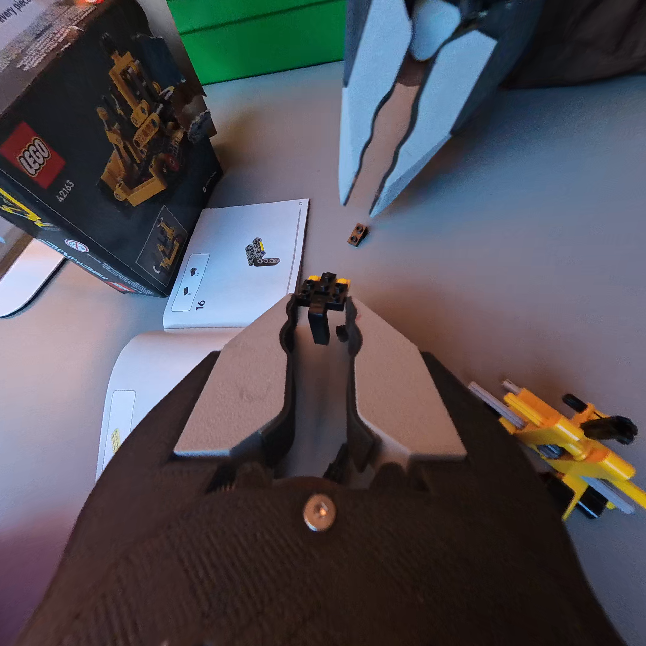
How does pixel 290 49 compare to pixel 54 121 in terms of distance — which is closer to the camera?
pixel 54 121

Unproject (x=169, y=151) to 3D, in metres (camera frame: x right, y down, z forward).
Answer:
(-0.115, -0.129, 0.203)

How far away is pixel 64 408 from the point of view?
19.1 centimetres

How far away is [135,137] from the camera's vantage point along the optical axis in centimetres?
17.6

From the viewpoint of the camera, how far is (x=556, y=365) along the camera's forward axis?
0.147 metres

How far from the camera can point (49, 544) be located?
155 millimetres

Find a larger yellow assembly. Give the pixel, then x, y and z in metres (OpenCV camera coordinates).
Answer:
(566, 447), at (0.097, 0.050, 0.108)

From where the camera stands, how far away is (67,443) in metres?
0.179

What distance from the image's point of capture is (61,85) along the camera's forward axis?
13.4 cm

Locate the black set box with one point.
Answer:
[105,157]

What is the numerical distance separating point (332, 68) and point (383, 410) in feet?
1.310

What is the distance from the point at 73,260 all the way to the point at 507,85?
375mm

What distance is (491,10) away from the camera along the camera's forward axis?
132 millimetres

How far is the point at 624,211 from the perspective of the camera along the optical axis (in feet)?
0.577

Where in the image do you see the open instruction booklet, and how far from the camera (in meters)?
(241, 265), 0.212 meters

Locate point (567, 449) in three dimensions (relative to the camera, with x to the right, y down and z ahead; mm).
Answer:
(98, 51, 109)

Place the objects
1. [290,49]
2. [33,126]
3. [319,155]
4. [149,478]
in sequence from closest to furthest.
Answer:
[149,478] → [33,126] → [319,155] → [290,49]

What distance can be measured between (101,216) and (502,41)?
23.5 cm

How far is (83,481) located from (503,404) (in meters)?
0.244

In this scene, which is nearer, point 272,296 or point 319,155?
point 272,296
